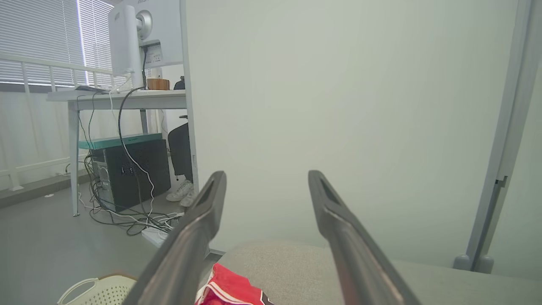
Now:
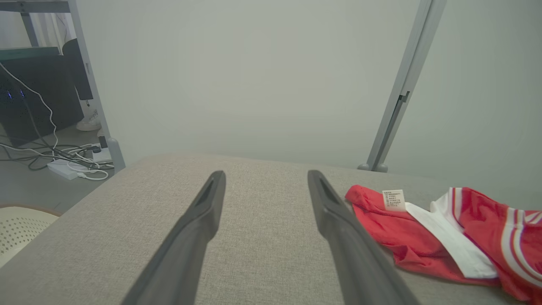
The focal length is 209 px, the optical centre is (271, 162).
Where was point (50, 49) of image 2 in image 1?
[157, 135]
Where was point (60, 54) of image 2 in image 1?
[163, 138]
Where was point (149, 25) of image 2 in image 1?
[246, 127]
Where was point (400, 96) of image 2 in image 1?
[497, 181]
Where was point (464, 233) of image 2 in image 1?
out of view
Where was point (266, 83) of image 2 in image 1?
[346, 171]
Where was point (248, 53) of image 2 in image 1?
[329, 146]
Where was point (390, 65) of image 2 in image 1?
[480, 151]
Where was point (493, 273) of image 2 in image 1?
out of view
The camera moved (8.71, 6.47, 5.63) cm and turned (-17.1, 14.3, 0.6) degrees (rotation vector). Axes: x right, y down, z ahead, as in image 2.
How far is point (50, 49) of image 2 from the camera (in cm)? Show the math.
Same point in image 1: (157, 135)
Lens distortion: too large to triangulate
Depth by eye ≈ 127.1 cm
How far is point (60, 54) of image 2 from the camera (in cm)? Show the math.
Same point in image 1: (163, 138)
Lens distortion: too large to triangulate
Depth by eye ≈ 136.0 cm
